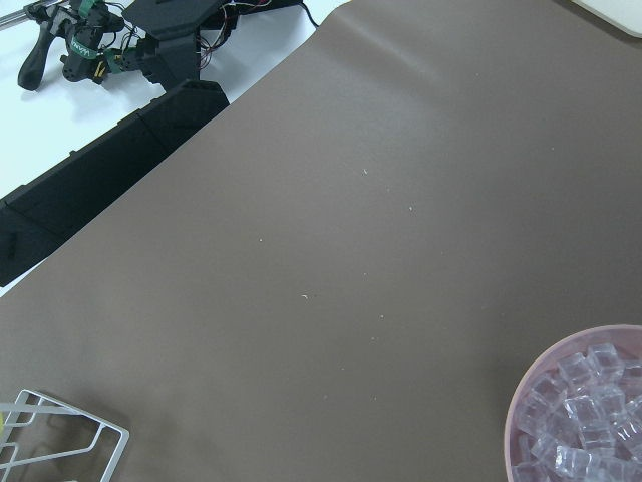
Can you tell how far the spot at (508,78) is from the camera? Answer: The spot at (508,78) lies at roughly 57.2 cm from the camera.
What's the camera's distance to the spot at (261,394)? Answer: The depth of the spot at (261,394) is 47.3 cm.
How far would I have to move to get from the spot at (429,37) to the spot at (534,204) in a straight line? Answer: The straight-line distance between the spot at (429,37) and the spot at (534,204) is 26.5 cm.
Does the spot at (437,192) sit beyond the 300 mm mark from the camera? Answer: Yes
